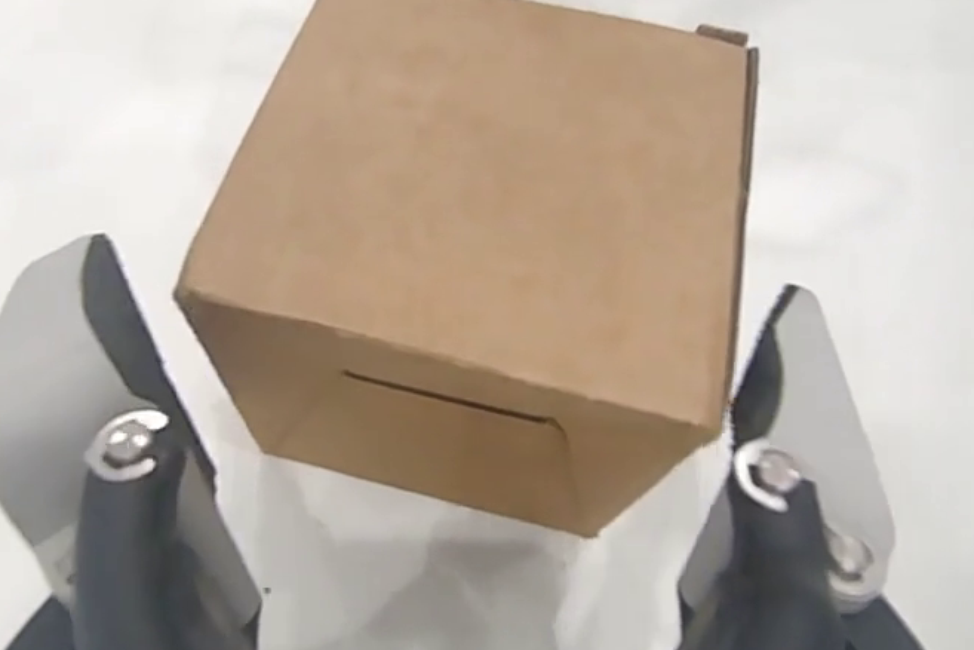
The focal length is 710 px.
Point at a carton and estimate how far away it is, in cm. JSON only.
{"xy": [479, 226], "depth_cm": 10.3}
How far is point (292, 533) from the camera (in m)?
0.157
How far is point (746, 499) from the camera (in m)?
0.086
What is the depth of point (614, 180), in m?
0.108
